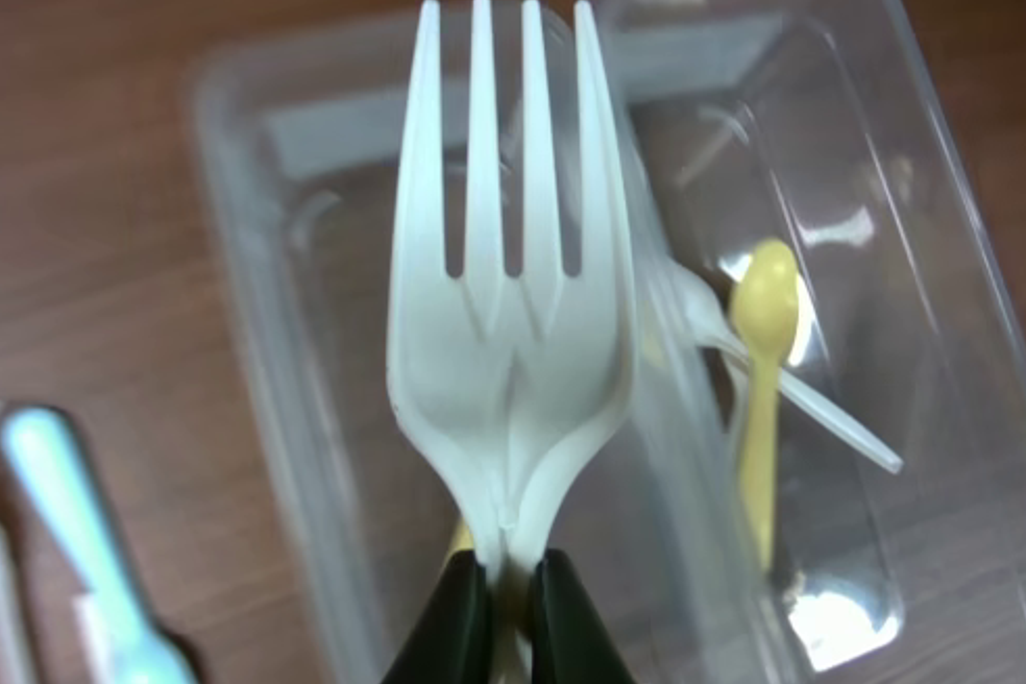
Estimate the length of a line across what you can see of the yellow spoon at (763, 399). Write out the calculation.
Real size: about 15.7 cm
Edge pixels: (763, 242), (763, 568)
Size in the image = 568 - 242 = 326 px
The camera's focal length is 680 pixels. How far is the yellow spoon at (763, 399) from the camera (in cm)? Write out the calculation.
Depth = focal length * real size / size in the image = 680 * 15.7 / 326 = 32.7 cm
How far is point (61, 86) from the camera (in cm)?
30.2
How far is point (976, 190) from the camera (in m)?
0.384
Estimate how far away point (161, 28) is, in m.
0.314
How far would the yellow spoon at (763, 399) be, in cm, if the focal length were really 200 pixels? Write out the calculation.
Depth = focal length * real size / size in the image = 200 * 15.7 / 326 = 9.6 cm
